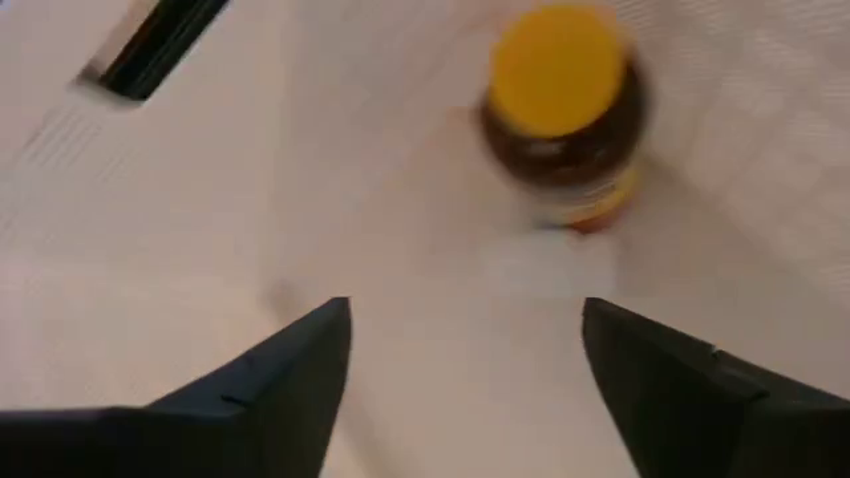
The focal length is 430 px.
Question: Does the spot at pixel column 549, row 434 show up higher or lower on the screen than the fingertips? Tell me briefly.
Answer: In the photo, the spot at pixel column 549, row 434 appears lower than the fingertips.

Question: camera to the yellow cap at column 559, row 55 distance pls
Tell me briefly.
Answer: 0.152 meters or so.

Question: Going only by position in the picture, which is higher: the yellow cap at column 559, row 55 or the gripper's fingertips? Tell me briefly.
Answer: The yellow cap at column 559, row 55 is higher in the picture.

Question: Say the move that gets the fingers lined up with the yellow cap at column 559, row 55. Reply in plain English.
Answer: Needs 0.034 meters to the right and 0.064 meters up to point at the yellow cap at column 559, row 55.

